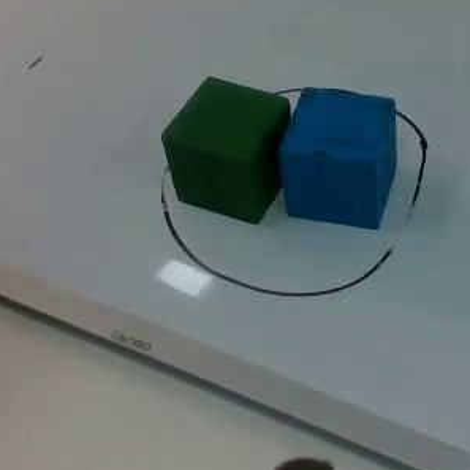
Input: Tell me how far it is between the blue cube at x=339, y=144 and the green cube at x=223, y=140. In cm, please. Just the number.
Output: 5.9
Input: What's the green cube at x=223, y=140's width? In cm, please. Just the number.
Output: 6.0
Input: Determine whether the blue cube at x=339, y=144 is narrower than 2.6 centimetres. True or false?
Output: false
